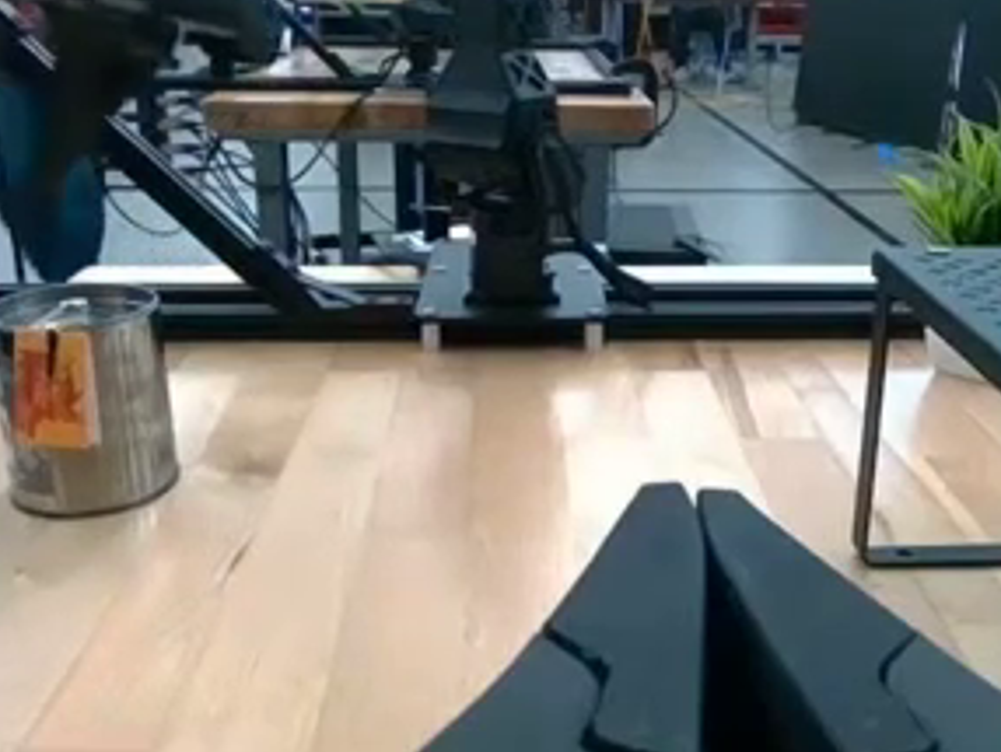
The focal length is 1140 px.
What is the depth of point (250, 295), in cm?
77.3
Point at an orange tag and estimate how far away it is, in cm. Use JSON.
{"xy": [57, 424], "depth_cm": 50.5}
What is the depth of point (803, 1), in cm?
459.3
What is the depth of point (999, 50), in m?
4.324
